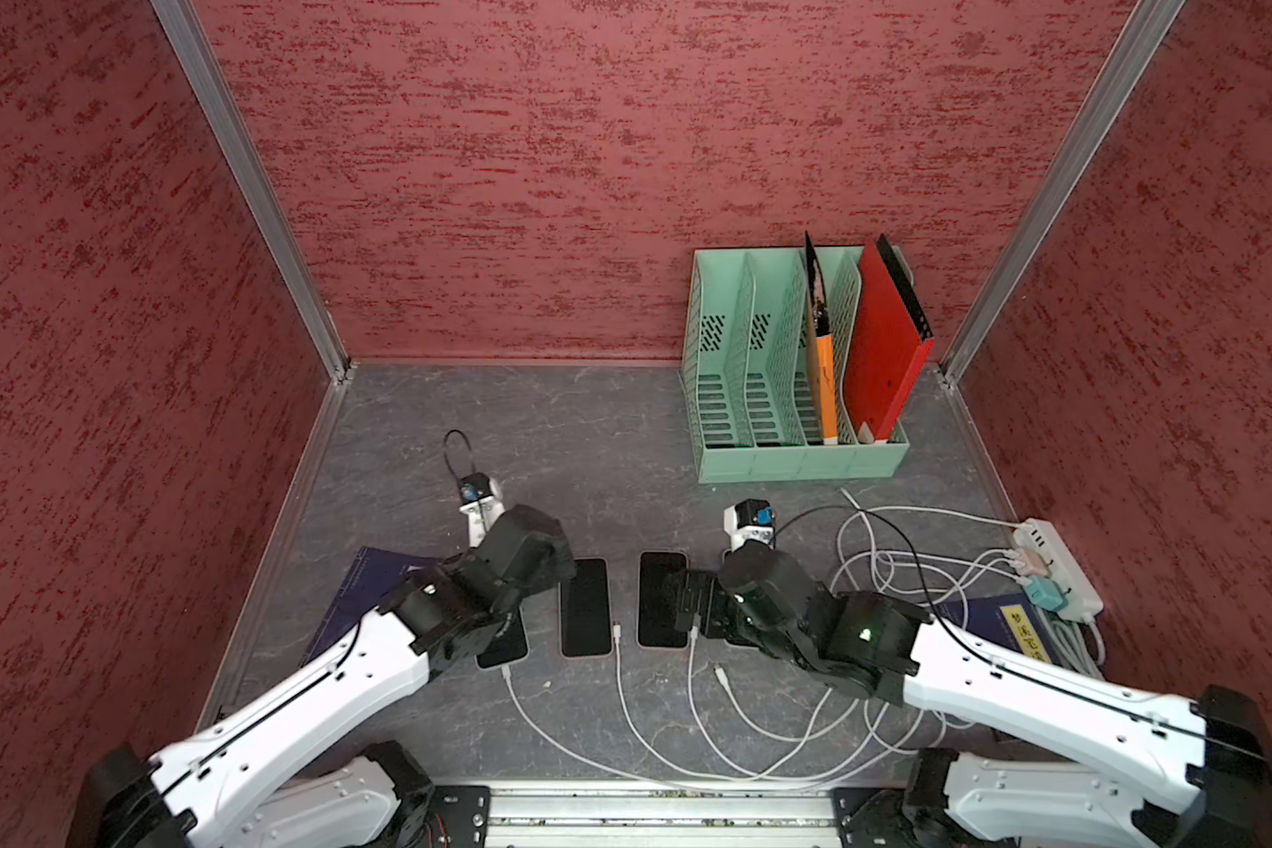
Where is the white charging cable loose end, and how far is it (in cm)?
(756, 725), 82.0 cm
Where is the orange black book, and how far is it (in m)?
(823, 373), 0.893 m
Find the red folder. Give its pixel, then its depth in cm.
(888, 339), 93.0 cm
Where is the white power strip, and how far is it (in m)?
(1082, 601), 0.900 m
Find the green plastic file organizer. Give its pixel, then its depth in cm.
(754, 411), 115.5 cm
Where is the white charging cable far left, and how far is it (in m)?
(540, 732), 0.818 m
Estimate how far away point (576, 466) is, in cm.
109.0
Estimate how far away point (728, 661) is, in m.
0.88
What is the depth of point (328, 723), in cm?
46.5
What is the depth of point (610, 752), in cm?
80.7
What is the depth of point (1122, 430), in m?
0.87
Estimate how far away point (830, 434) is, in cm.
99.8
